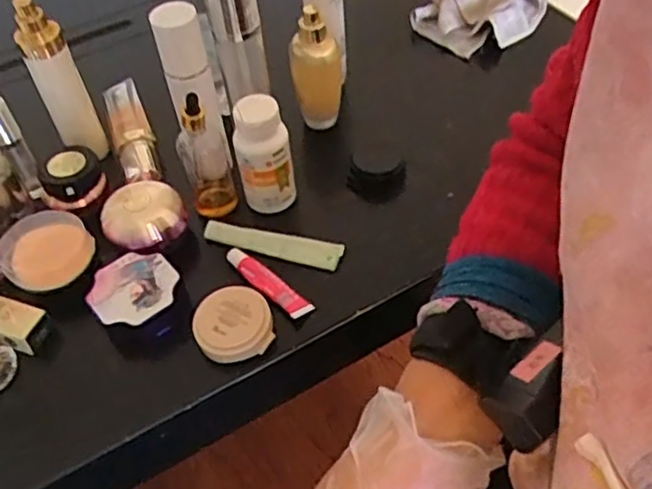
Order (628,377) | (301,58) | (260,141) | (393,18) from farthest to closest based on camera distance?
(393,18) > (301,58) > (260,141) > (628,377)

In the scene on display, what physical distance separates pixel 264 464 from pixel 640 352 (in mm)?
1085

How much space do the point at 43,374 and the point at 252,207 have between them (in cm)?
24.2

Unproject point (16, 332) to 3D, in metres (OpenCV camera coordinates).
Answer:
(-0.259, 0.074, 0.552)

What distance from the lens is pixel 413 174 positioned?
0.666 meters

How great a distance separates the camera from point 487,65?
31.71 inches

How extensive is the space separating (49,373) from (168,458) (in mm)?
126

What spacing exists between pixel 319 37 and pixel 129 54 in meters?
0.335

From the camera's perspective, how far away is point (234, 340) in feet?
1.756

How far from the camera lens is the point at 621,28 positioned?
23.5 centimetres

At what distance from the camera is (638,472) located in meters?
0.238

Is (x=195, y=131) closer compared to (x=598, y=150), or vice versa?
(x=598, y=150)

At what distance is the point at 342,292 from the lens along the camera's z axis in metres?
0.589

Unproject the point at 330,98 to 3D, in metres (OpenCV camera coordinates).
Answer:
(0.005, -0.154, 0.697)

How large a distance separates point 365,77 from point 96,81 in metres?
0.488

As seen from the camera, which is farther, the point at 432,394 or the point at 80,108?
the point at 80,108

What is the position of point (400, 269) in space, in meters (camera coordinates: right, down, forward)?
(0.068, 0.023, 0.606)

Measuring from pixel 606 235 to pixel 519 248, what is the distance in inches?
4.15

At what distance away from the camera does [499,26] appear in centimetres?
79.7

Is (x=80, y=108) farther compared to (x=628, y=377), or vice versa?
(x=80, y=108)

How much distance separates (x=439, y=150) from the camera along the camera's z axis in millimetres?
685

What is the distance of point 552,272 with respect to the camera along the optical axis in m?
0.337

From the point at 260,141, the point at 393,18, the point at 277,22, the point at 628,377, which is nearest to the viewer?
the point at 628,377
